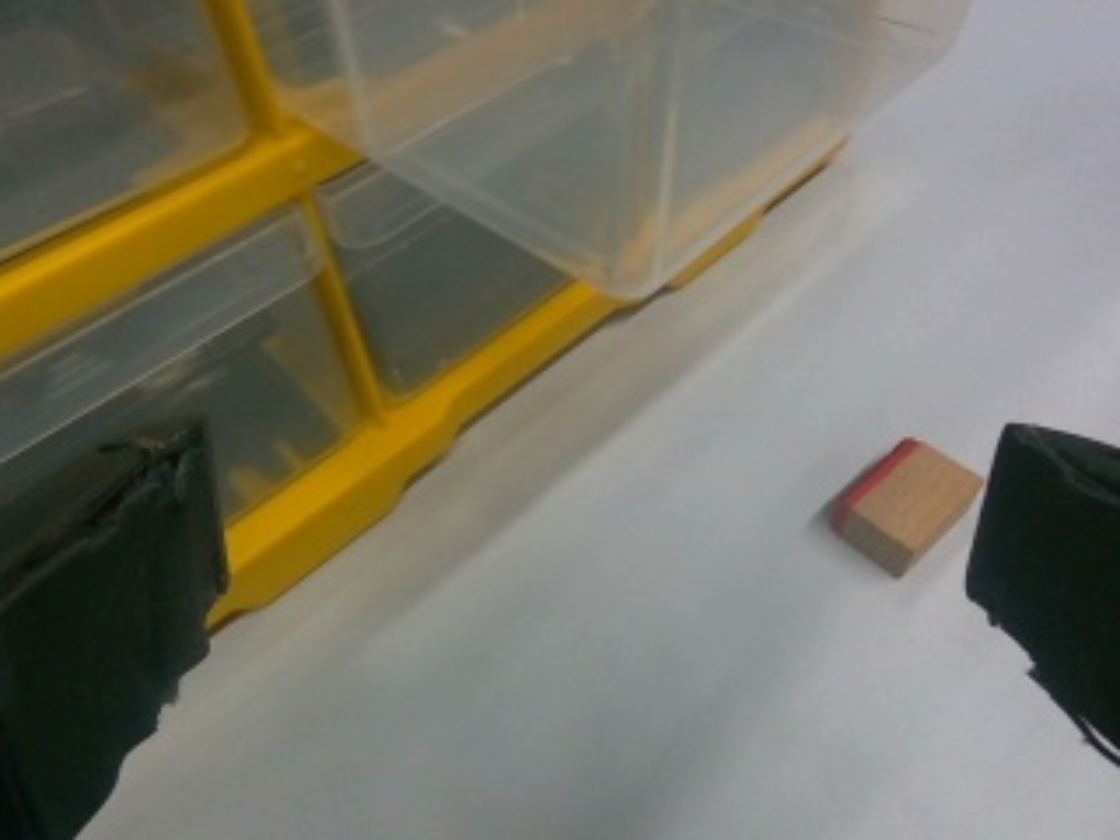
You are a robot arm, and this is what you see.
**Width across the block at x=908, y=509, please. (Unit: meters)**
about 0.026 m

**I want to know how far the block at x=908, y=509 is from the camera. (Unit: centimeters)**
about 21.1 cm

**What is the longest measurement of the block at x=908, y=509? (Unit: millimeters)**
about 38 mm

